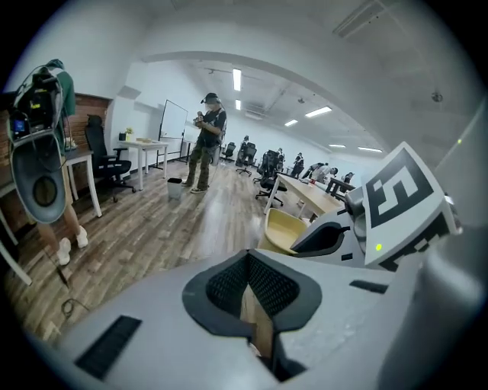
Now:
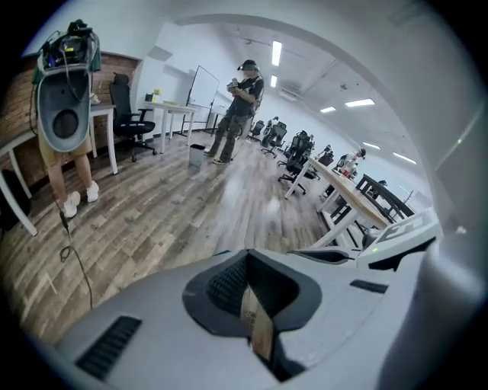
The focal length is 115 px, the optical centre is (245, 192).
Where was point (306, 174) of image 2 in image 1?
[279, 188]
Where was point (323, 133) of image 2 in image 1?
[291, 143]
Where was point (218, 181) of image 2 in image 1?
[199, 211]
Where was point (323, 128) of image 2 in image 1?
[290, 139]
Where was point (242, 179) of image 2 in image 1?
[221, 204]
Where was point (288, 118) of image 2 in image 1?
[256, 136]
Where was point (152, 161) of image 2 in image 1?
[132, 199]
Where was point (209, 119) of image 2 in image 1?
[182, 148]
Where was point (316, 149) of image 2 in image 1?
[287, 161]
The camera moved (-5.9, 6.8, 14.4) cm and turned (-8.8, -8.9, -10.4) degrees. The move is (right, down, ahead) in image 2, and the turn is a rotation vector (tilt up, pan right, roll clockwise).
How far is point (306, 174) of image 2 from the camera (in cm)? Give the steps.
Match in image 1: (279, 188)
Lens distortion: small
With the camera's turn undone = (279, 188) rotated by (8.8, 8.9, 10.4) degrees = (302, 178)
Shift in x = 302 - 306 = -4 px, too small to triangulate
Estimated depth ≈ 204.7 cm
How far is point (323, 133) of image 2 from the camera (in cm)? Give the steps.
Match in image 1: (291, 143)
Lens distortion: too large to triangulate
Estimated depth ≈ 486.2 cm
